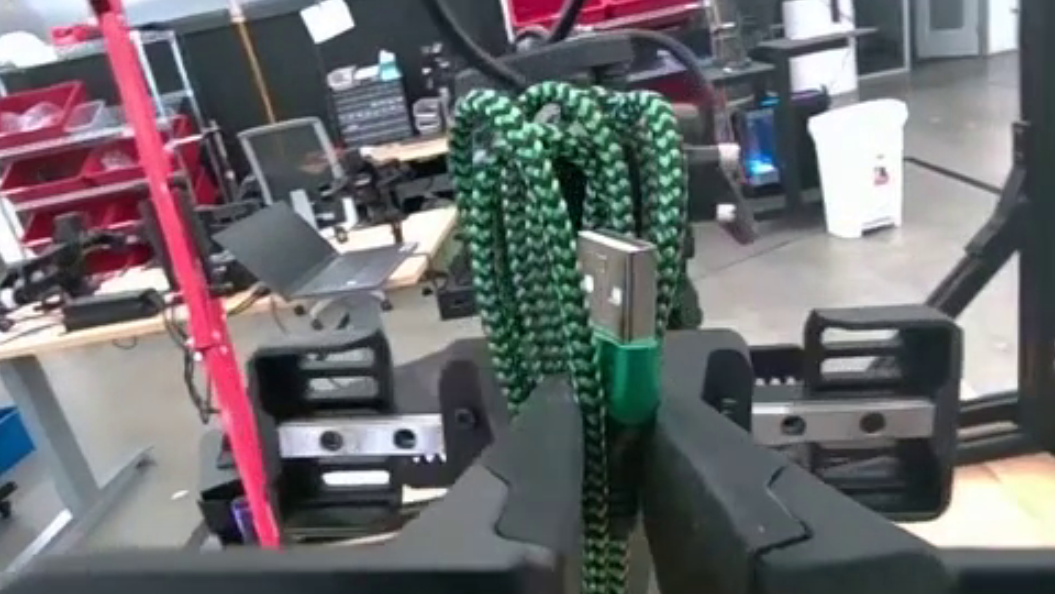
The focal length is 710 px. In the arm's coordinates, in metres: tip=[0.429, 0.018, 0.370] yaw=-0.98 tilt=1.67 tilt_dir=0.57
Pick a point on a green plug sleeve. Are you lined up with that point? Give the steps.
Green plug sleeve: pixel (623, 375)
Where the gripper would land, going straight down: (614, 412)
Error right in the image: about 0.002 m
Error up in the image: about -0.012 m (measured in the arm's xy plane; from this camera angle, the point appears above the landing spot)
Image right, in the arm's axes = (cos(yaw), sin(yaw)) = (cos(-0.98), sin(-0.98)) = (0.557, -0.830)
Image up, in the arm's axes = (-sin(yaw), cos(yaw)) = (0.830, 0.557)
Move = error right * image right + error up * image up = 0.002 * (0.557, -0.830) + (-0.012) * (0.830, 0.557) = (-0.009, -0.008) m
Target = tip + move = (0.429, 0.018) + (-0.009, -0.008) = (0.420, 0.010) m
Distance to move = sqrt((-0.009)^2 + (-0.008)^2) = 0.012 m
Lined up (within 0.02 m)? 0.012 < 0.02, so yes
